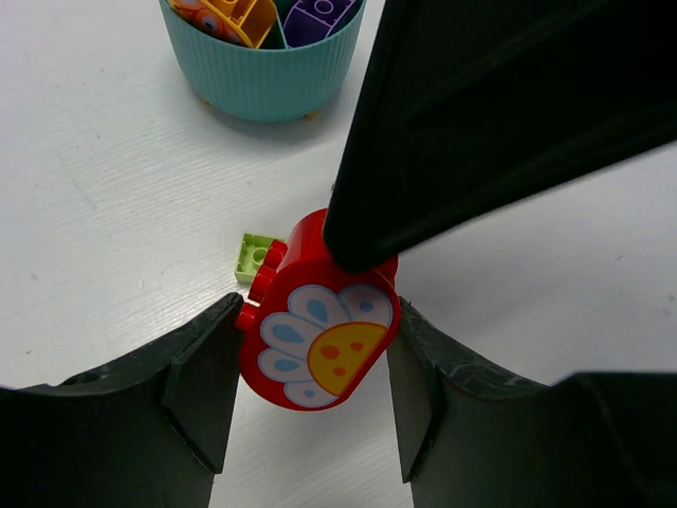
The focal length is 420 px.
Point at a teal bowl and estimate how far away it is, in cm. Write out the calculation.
Location: (264, 85)
Endpoints: (178, 60), (350, 60)
Span in the image = 350 − 178 = 172 px
Physical span ≈ 12.9 cm
Distance = focal length × physical span / span in the image = 420 × 12.9 / 172 = 31.5 cm
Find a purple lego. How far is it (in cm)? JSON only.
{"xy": [313, 20], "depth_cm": 28.0}
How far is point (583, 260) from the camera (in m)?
0.352
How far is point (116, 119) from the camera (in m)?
0.339
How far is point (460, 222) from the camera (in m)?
0.081
